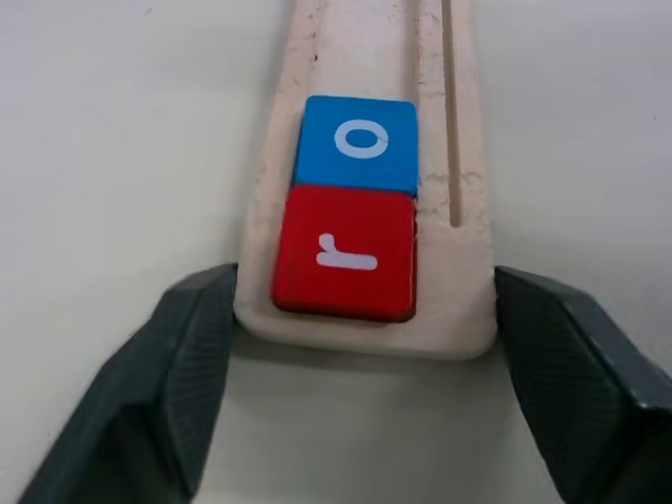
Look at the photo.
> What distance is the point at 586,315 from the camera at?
68 mm.
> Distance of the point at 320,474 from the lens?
86 mm.
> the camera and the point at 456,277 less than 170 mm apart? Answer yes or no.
Yes.
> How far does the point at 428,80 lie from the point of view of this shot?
127 mm.
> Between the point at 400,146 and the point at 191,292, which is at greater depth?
The point at 400,146.
